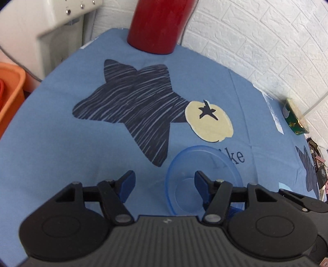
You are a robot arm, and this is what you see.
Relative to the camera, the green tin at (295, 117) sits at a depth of 16in.
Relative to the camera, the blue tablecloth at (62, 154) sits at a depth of 6in.
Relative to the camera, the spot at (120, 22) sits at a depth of 14in.
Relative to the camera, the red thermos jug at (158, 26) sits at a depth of 11in.
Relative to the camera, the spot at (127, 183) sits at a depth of 5in.
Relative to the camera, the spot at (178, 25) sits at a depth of 12in.
